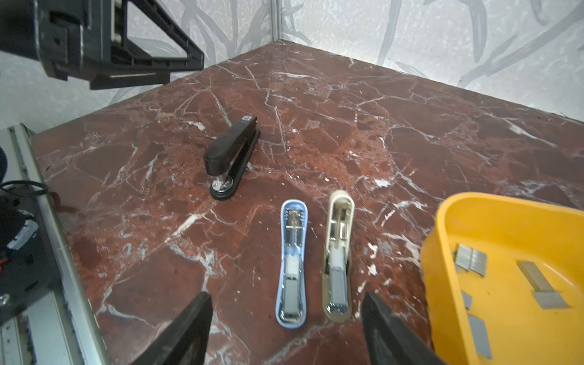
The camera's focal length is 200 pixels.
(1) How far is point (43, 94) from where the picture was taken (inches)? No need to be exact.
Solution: 17
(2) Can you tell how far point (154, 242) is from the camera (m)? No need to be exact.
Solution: 0.25
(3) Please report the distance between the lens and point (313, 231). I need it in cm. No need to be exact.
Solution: 25
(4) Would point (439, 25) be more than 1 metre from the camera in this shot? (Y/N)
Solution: N
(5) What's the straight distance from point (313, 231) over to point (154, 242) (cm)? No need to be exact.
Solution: 19
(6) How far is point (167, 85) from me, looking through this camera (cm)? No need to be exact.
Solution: 52
